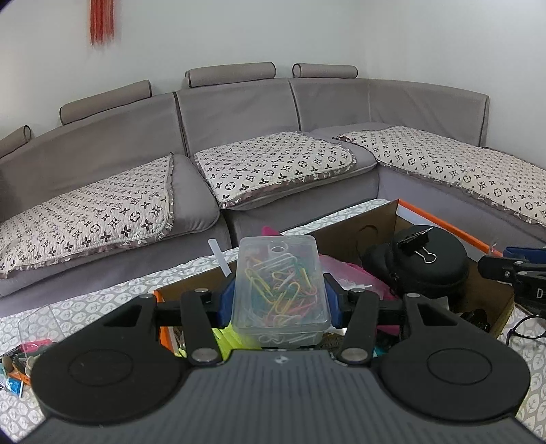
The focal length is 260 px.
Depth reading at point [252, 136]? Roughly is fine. 1486 millimeters.
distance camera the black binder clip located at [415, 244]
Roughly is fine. 182 millimeters.
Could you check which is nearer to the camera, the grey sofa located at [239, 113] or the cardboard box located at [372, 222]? The cardboard box.
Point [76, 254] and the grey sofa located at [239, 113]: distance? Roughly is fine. 1171 millimeters.
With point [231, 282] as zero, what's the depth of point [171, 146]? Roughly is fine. 1151 millimeters.
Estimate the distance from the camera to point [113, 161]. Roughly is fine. 1130 millimeters.
